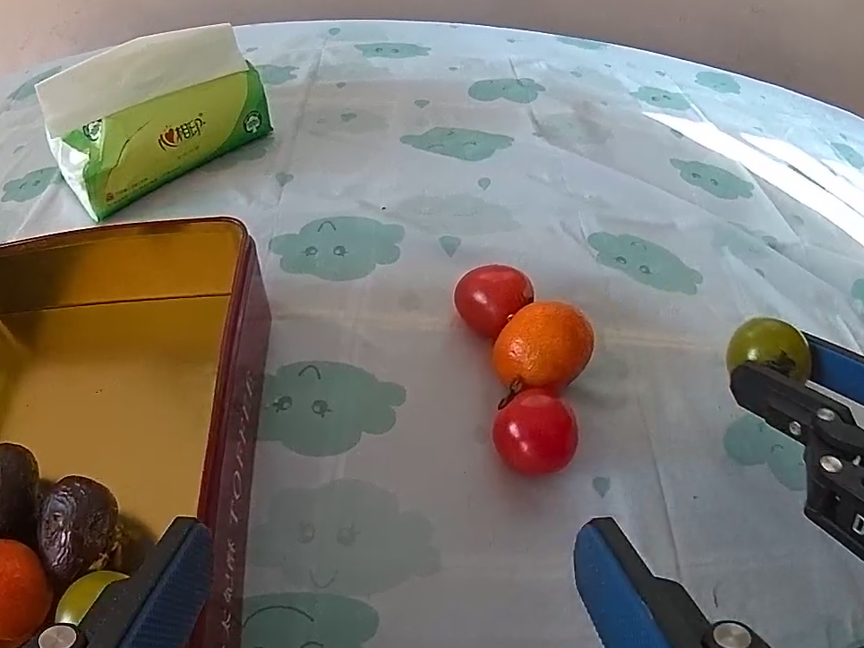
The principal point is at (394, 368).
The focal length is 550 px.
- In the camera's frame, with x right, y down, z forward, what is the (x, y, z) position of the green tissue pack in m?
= (-0.145, -0.157, 0.273)
